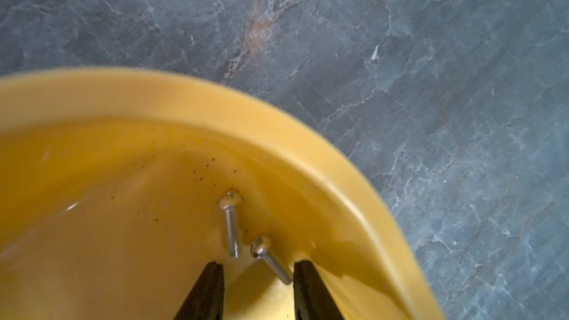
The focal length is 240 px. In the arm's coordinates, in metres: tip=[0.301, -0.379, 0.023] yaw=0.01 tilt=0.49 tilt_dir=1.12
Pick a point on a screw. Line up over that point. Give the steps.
Screw: pixel (262, 251)
Where the gripper would land: (249, 270)
Gap right in the image ≈ 0.004 m
Gap up in the image ≈ 0.009 m
Image right, in the arm's axes = (cos(yaw), sin(yaw)) = (cos(0.01), sin(0.01)) = (1.000, 0.010)
Image up, in the arm's axes = (-sin(yaw), cos(yaw)) = (-0.010, 1.000)
Move = gap right * image right + gap up * image up = 0.004 * (1.000, 0.010) + 0.009 * (-0.010, 1.000) = (0.004, 0.009) m
Target = tip + move = (0.301, -0.379) + (0.004, 0.009) = (0.305, -0.370) m
Length of the move = sqrt(0.004^2 + 0.009^2) = 0.010 m
Lined up to begin with (within 0.02 m)? 0.010 < 0.02, so yes
